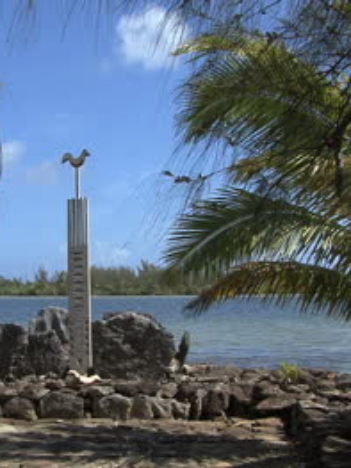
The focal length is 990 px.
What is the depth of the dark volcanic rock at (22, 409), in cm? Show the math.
Endpoints: (3, 407), (36, 411)
True size ≈ 34.6 cm
Size in pixels = √((36 - 3)² + (411 - 407)²) = 33 px
Depth = focal length × true size / size in pixels = 990 × 34.6 / 33 = 1038.0 cm
